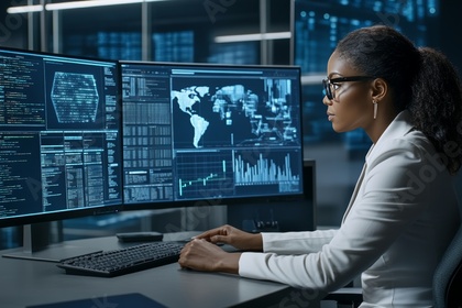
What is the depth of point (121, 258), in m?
1.532
